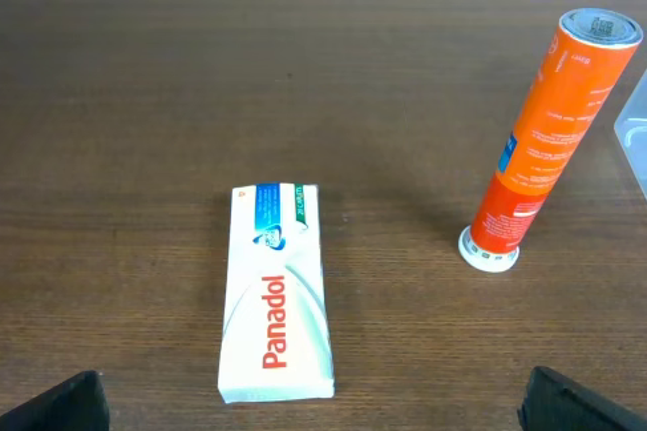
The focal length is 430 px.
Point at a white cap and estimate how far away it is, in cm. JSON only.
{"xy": [490, 261], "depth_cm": 25.0}
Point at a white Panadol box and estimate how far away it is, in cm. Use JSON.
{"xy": [274, 350], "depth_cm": 19.6}
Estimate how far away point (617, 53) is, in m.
0.148
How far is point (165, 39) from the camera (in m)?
0.428
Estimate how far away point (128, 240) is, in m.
0.271
